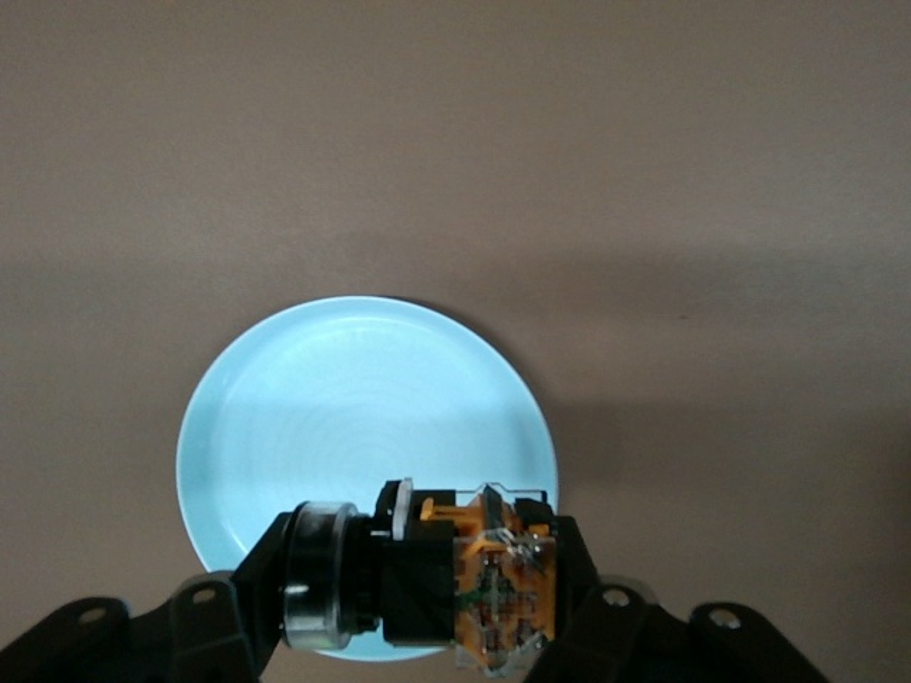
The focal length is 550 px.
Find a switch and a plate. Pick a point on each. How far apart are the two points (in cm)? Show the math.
Switch: at (490, 584), depth ≈ 12.5 cm
Plate: at (355, 413), depth ≈ 27.3 cm
Difference across the image ≈ 6.2 cm
Depth difference = 27.3 - 12.5 = 14.8 cm
Straight-line distance = √(difference across the image² + depth difference²) = √(6.2² + 14.8²) = 16.0 cm
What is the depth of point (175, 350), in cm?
27.9
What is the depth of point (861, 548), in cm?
28.0
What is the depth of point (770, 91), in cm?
25.0
